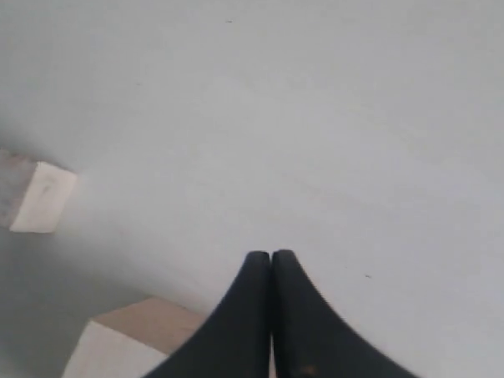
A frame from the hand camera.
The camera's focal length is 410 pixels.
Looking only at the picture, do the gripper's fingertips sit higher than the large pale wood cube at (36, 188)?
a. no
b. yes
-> a.
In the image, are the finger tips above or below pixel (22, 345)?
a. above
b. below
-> a.
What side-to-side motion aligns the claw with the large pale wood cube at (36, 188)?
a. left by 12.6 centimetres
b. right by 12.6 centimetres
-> a.
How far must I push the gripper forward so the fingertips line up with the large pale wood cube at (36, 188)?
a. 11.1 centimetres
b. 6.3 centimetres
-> a.
